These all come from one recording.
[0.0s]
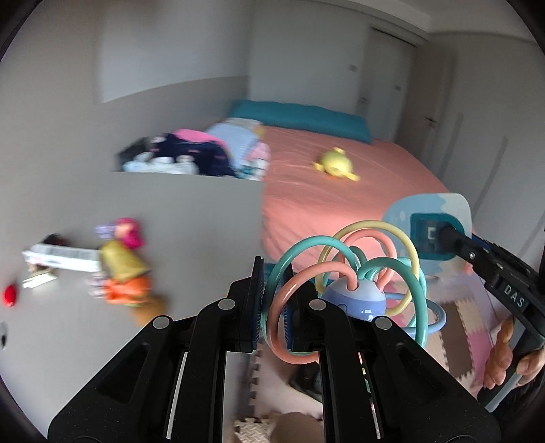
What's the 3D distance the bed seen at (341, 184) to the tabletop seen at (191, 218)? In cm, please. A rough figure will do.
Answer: 93
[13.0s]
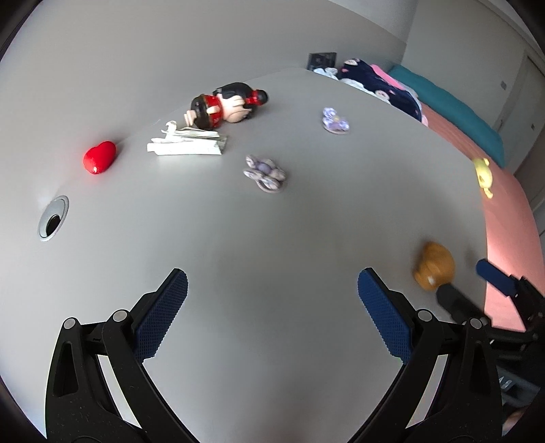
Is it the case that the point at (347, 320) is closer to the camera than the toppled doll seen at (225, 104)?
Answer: yes
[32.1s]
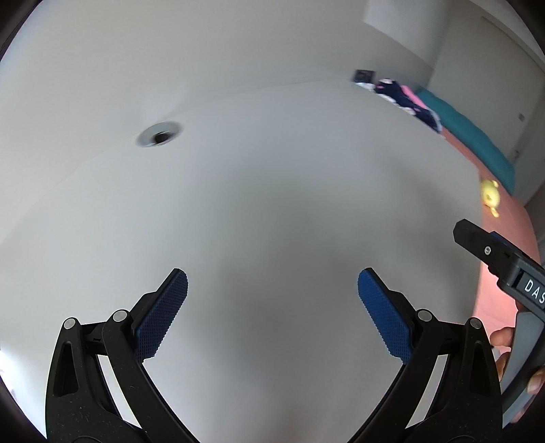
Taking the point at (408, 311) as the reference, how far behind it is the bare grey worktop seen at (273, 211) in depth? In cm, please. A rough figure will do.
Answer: 12
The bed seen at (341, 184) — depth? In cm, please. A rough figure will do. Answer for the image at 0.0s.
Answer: 111
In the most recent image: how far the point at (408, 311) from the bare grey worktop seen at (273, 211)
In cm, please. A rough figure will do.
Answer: 14
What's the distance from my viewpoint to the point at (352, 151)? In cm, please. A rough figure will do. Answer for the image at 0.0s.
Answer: 158
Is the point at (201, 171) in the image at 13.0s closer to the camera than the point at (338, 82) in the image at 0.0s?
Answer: yes
